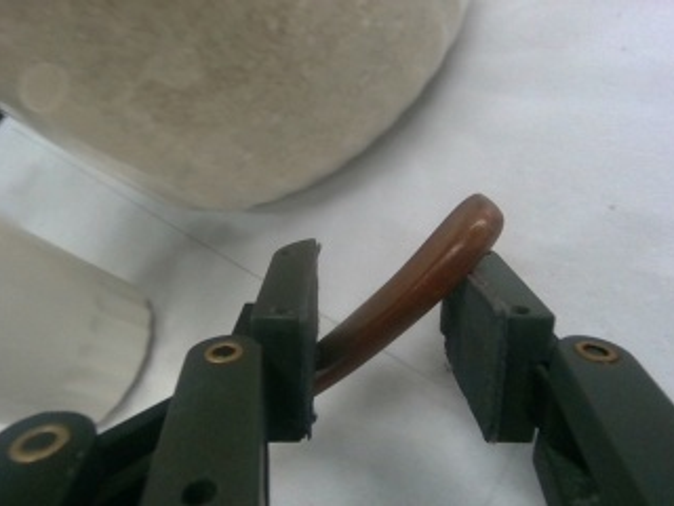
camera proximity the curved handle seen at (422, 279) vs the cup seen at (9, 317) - The curved handle.
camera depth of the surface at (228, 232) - 0.191 meters.
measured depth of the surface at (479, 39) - 0.166 meters.
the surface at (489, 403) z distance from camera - 0.076 meters.
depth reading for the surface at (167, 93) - 0.114 meters.
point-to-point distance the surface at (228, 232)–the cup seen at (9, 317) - 0.081 meters.
